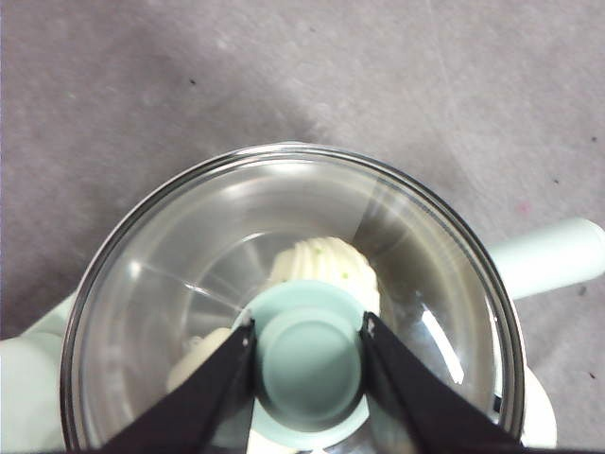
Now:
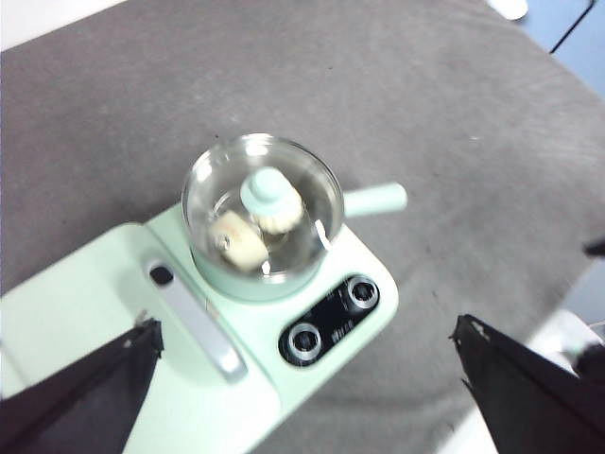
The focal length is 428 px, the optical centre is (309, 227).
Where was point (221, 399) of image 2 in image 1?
out of view
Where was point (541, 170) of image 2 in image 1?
out of view
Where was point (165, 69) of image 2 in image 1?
out of view
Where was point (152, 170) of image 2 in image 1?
[76, 161]
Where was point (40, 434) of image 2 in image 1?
on the gripper
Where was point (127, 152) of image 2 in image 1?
[26, 127]
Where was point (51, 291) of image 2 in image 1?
out of view
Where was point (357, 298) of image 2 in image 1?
out of view
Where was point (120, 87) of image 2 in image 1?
out of view
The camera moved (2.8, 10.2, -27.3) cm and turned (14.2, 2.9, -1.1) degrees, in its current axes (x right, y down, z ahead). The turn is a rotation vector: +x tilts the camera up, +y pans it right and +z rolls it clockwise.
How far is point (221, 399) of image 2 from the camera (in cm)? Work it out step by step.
In image 1: out of view, so can't triangulate
Estimated depth ≈ 39.0 cm
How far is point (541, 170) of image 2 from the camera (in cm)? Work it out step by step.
In image 1: out of view, so can't triangulate
Estimated depth ≈ 68.1 cm
